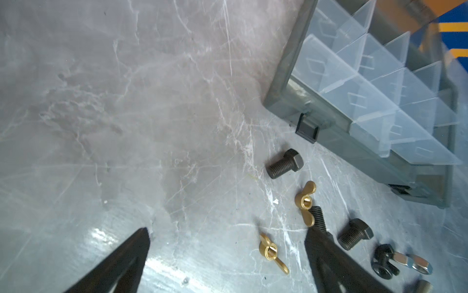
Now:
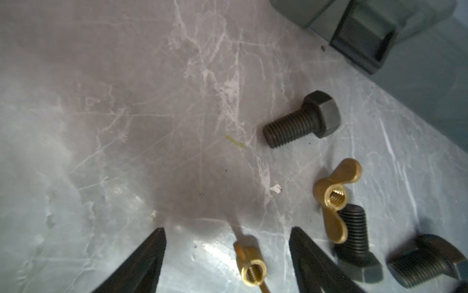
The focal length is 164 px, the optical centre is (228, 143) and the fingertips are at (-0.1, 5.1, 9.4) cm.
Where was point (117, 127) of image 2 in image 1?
[191, 174]
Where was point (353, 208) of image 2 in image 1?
[315, 207]
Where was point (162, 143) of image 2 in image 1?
[215, 181]
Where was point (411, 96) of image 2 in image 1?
[332, 147]
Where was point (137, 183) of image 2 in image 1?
[202, 206]
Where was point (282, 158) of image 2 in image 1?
[277, 184]
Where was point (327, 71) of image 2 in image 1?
[293, 136]
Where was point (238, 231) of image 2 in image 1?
[258, 230]
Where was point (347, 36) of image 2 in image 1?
[301, 129]
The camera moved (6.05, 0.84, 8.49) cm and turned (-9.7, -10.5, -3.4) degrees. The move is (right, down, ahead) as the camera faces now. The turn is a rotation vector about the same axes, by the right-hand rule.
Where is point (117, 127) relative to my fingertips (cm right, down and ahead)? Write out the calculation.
In image 1: (191, 174)
Lens distortion: small
Corrected for the turn = (191, 174) rotated by (9.7, 10.5, 3.4) degrees = (221, 144)
Shift in x = 221 − 117 = 104 px
Pixels from centre = 221 − 228 = -7 px
Depth = (focal length × move right − pixels from centre × move ahead) / shift = (164 × 6.05 − (-7) × 8.49) / 104 = (992.2 − (-59.43)) / 104 = 1051.63 / 104 = 10.1 cm
Right of the camera = (x − centre x) × depth / focal length = (117 − 228) × 10.1 / 164 = -6.8 cm
Down from the camera = (y − centre y) × depth / focal length = (127 − 143) × 10.1 / 164 = -1.0 cm
Offset = (right, down, depth) − fingertips = (-6.8, -1.0, 10.1) − (-0.1, 5.1, 9.4) = (-6.7, -6.1, 0.7) cm
Between the fingers? no
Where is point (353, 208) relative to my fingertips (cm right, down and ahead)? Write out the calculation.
In image 1: (315, 207)
Lens distortion: small, but non-square pixels can throw off triangulation
Depth by eye ≈ 11.1 cm
Right of the camera ≈ 8.5 cm
Down from the camera ≈ 4.1 cm
Offset = (right, down, depth) − fingertips = (8.5, 4.1, 11.1) − (-0.1, 5.1, 9.4) = (8.6, -1.0, 1.7) cm
Between the fingers? no
